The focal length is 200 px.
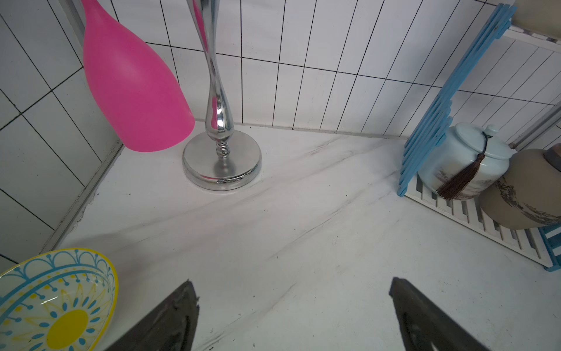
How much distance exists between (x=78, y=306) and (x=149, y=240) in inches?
3.35

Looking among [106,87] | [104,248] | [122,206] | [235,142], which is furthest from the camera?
[235,142]

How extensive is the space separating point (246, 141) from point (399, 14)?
14.95 inches

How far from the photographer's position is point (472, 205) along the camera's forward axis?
0.436m

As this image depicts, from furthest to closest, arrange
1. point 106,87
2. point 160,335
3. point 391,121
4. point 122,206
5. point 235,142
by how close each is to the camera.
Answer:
point 391,121 → point 235,142 → point 122,206 → point 106,87 → point 160,335

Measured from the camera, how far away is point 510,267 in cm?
35.5

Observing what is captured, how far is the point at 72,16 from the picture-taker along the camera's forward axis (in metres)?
0.311

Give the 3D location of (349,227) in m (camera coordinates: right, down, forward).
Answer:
(0.106, 0.084, 0.344)

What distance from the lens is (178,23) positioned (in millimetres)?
356

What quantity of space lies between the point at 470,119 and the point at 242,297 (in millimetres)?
747

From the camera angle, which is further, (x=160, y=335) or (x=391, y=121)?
(x=391, y=121)

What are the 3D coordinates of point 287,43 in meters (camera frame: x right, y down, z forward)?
(-0.003, -0.251, 0.398)

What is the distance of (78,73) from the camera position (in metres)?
0.331

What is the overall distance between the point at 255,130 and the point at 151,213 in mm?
263

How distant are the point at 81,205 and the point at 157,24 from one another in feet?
1.023

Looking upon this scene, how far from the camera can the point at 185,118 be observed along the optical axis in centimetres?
23.4

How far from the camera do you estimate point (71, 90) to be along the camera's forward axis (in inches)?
12.73

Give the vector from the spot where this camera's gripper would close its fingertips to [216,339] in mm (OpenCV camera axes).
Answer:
(-82, 122, 127)

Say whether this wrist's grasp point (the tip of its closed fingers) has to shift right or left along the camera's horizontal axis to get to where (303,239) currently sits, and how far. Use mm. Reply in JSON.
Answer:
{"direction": "right", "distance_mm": 23}

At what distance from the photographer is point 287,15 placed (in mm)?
368

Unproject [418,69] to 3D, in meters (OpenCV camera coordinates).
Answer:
(0.302, -0.233, 0.460)

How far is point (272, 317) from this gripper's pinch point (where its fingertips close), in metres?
0.189

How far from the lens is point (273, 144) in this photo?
1.468 feet

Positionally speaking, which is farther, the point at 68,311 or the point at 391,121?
the point at 391,121

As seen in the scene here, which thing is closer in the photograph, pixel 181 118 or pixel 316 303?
pixel 181 118

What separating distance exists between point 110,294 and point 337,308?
272mm

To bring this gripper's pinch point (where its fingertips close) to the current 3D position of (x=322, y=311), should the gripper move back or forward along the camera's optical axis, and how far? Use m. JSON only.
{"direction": "forward", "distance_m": 0.163}
